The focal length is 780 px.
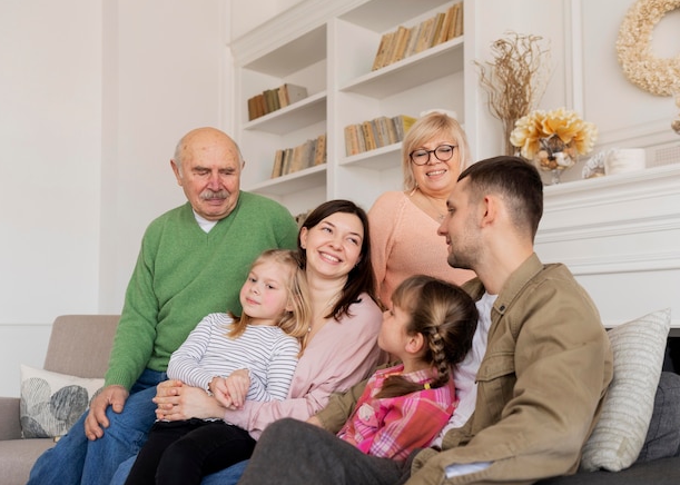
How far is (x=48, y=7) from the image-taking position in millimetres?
4869

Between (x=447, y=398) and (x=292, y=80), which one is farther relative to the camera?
(x=292, y=80)

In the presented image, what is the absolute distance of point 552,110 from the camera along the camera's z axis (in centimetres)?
334

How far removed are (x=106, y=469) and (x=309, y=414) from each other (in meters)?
0.65

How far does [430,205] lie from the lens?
8.07 ft

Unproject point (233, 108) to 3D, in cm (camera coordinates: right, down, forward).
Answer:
(-76, -95, 551)

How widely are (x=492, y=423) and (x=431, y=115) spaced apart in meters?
1.23

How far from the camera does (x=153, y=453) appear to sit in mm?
1923

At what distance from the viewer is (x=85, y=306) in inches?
192

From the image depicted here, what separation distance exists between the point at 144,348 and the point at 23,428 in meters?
0.94

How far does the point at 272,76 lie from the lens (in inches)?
223

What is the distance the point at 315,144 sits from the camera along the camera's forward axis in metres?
5.07

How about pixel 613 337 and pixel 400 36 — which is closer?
pixel 613 337

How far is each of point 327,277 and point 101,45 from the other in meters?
3.48

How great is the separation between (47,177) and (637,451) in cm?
415

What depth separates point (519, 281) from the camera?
157 centimetres

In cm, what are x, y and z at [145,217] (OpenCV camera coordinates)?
(-123, -16, 491)

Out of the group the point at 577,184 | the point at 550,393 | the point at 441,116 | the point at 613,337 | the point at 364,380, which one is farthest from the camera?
the point at 577,184

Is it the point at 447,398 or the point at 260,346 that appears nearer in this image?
the point at 447,398

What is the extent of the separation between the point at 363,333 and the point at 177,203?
324 centimetres

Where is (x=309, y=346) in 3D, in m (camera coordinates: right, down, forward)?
(-0.08, 0.29, 2.13)

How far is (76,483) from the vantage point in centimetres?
228

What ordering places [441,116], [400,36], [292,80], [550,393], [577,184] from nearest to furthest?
[550,393] → [441,116] → [577,184] → [400,36] → [292,80]
